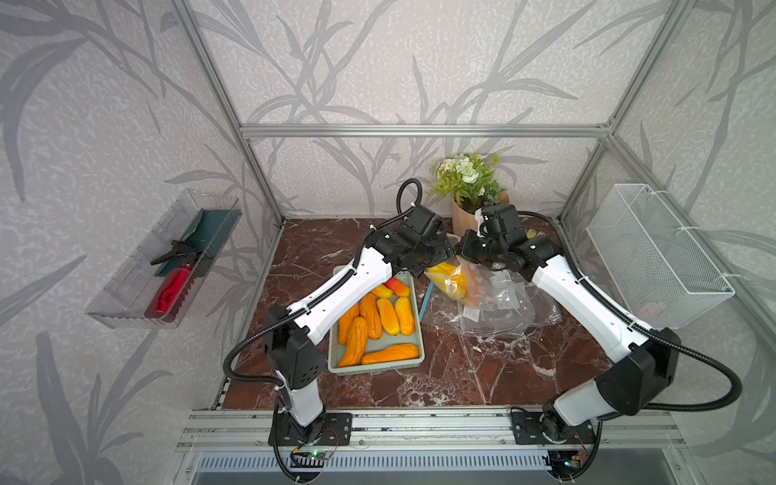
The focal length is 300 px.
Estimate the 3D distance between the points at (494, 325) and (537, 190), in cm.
58.4
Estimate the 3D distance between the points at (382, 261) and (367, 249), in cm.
3.7
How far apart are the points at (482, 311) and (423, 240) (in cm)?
45.9
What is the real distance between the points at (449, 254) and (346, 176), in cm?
60.3
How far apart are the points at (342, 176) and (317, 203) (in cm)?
17.9
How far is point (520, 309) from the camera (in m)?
0.955
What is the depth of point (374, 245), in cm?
55.1
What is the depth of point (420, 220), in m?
0.586
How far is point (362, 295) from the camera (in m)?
0.517
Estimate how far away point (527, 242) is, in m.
0.569
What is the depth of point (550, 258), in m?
0.534
